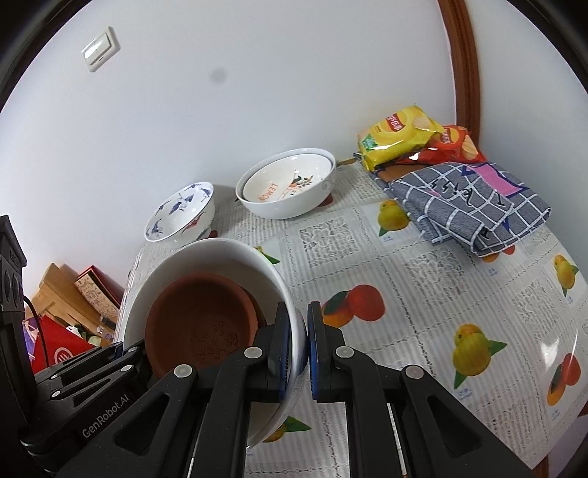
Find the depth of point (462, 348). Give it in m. 0.189 meters.
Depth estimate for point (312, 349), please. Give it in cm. 8.1 centimeters.
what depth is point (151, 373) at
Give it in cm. 10.0 centimeters.
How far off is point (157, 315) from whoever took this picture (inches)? 4.4 inches.
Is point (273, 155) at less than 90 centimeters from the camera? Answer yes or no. Yes.
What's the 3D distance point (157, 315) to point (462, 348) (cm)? 28.8 centimeters.
